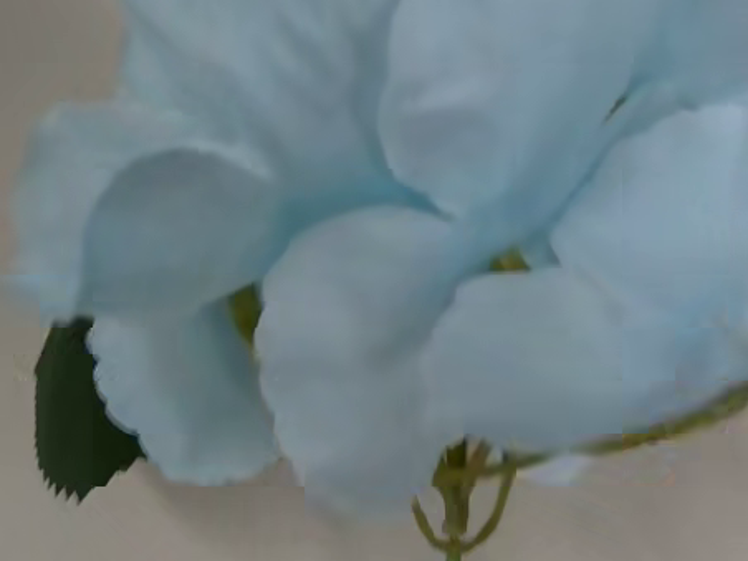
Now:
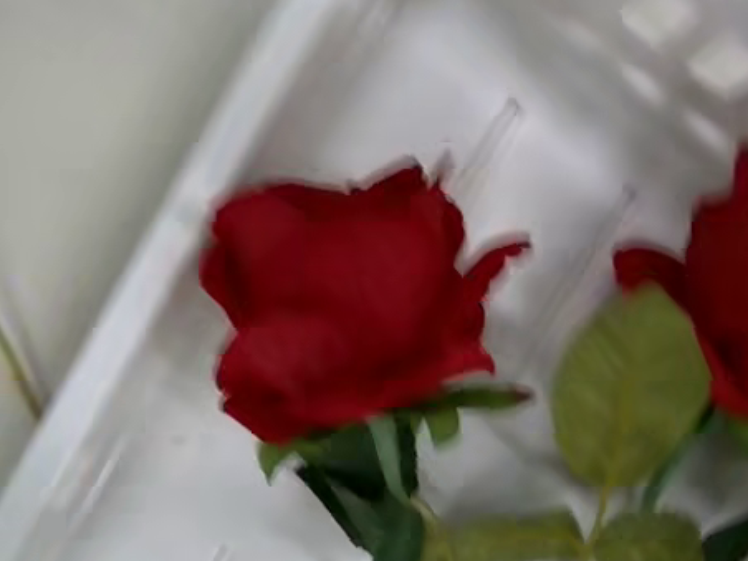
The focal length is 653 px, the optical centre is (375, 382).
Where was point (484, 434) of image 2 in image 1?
out of view
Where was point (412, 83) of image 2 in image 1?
out of view
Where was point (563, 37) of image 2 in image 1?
out of view
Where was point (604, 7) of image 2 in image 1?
out of view
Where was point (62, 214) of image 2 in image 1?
out of view
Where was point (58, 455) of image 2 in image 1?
out of view
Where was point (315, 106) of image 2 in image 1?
out of view
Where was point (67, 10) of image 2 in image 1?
out of view
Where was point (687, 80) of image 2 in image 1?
out of view
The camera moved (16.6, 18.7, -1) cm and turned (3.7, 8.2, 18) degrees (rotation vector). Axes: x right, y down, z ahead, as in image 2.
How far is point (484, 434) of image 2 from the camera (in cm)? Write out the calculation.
Same point in image 1: out of view, so can't triangulate
Estimated depth ≈ 22.0 cm
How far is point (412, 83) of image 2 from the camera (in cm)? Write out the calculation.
Same point in image 1: out of view, so can't triangulate
Estimated depth ≈ 20.0 cm
